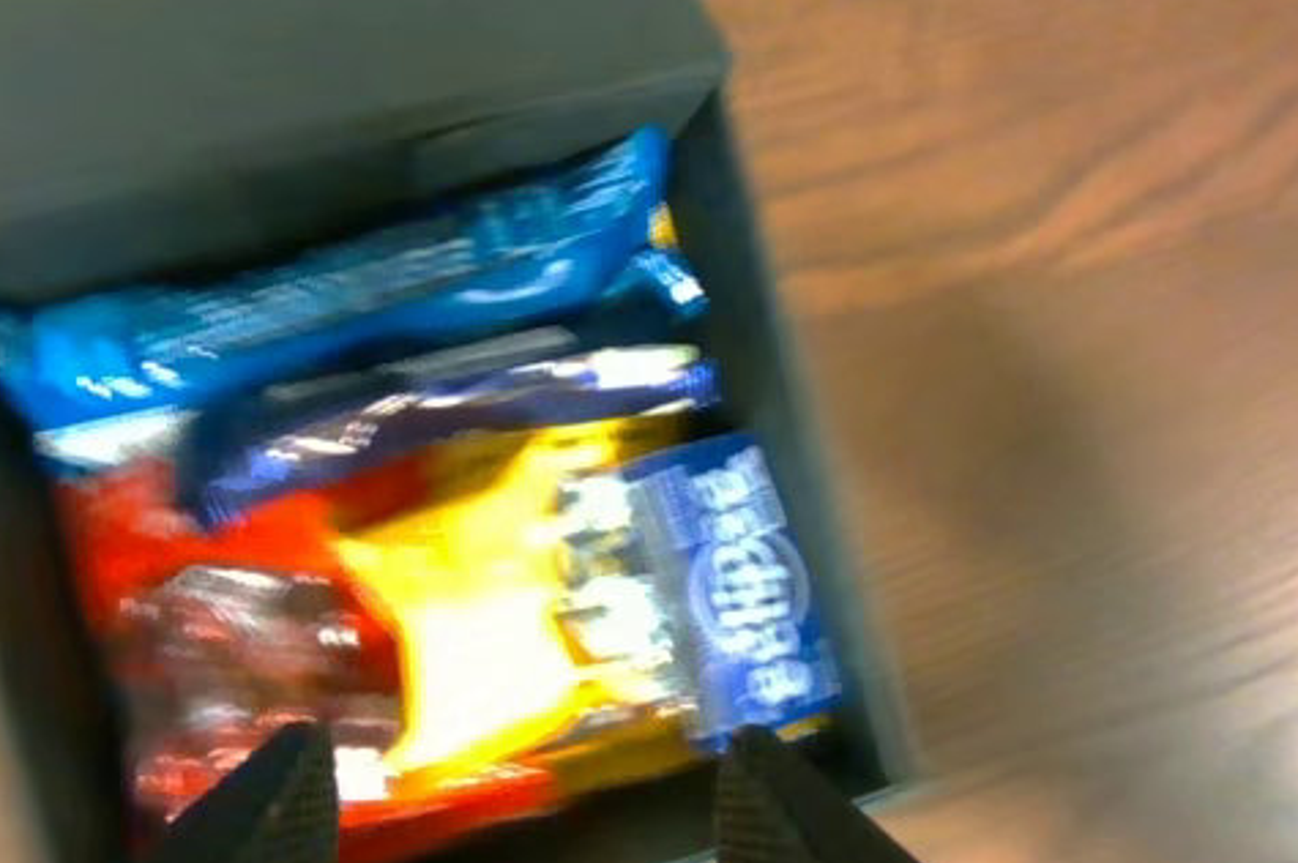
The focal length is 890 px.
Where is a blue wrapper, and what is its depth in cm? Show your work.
Position in the image: (597, 386)
Endpoints: (183, 479), (698, 355)
Size in the image = sqrt((698 - 183)^2 + (479 - 355)^2) = 530 px
Physical size ≈ 12.9 cm
Distance = focal length * physical size / size in the image = 890 * 12.9 / 530 = 21.7 cm
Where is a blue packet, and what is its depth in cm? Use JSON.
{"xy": [498, 263], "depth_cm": 22.1}
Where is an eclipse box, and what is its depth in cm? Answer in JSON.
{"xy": [127, 124], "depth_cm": 19.6}
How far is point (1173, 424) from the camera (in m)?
0.318
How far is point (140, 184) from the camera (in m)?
0.190
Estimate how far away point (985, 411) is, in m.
0.306
